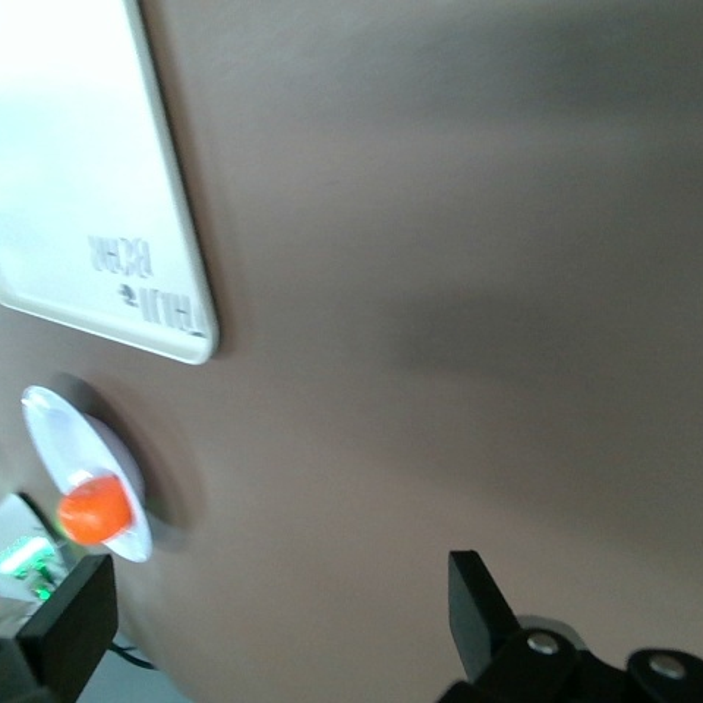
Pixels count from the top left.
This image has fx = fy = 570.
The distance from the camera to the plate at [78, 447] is sixty-five centimetres.
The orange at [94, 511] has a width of seven centimetres.
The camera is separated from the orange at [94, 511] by fifty-seven centimetres.
